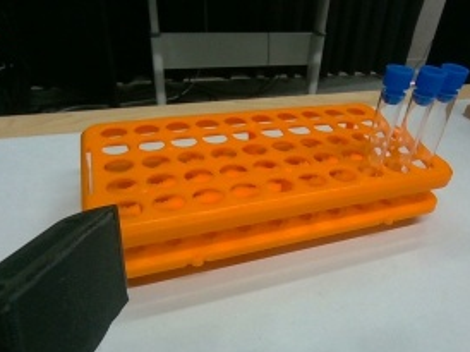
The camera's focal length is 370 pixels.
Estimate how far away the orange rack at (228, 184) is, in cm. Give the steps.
Physical size: about 24.0 cm
Opposite edges: (82, 204), (448, 167)
Size in pixels = sqrt((448 - 82)^2 + (204 - 167)^2) = 368 px
Depth = focal length * physical size / size in pixels = 370 * 24.0 / 368 = 24.1 cm
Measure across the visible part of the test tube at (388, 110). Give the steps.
Physical size: about 6.8 cm
Opposite edges: (372, 167), (401, 65)
Size in pixels = sqrt((401 - 372)^2 + (167 - 65)^2) = 106 px
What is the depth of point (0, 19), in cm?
160.0
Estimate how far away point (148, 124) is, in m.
0.28
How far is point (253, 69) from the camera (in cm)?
223.1
